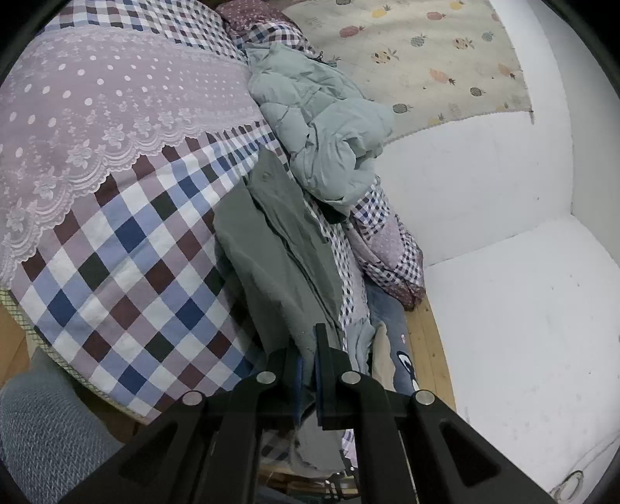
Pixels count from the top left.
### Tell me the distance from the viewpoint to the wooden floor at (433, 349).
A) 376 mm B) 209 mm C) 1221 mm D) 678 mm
C)

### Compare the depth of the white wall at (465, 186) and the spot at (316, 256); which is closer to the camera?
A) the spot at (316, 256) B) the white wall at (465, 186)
A)

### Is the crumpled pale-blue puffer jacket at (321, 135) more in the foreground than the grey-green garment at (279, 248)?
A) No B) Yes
A)

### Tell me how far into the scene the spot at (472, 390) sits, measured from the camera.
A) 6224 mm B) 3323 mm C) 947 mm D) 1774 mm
C)

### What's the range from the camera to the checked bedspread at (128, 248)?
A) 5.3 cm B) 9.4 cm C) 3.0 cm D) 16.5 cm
D)

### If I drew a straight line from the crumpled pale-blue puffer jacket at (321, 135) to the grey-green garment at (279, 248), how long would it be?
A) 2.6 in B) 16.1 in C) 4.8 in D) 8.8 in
B)

